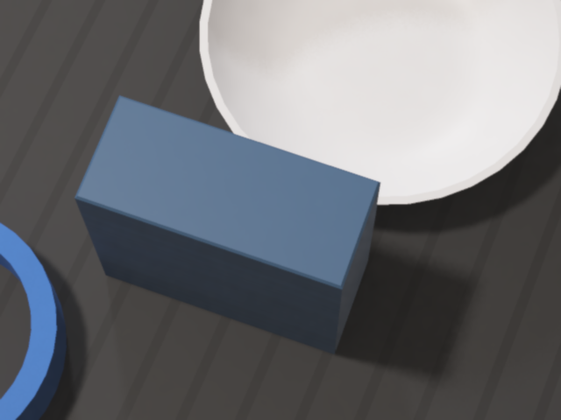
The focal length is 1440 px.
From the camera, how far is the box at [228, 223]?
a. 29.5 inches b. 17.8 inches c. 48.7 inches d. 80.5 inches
b
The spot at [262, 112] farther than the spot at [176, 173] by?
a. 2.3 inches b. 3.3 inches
b
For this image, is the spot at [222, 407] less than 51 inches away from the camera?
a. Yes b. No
a
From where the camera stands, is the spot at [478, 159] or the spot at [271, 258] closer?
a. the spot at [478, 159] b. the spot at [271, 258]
b
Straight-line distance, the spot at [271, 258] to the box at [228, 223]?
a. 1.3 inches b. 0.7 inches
b
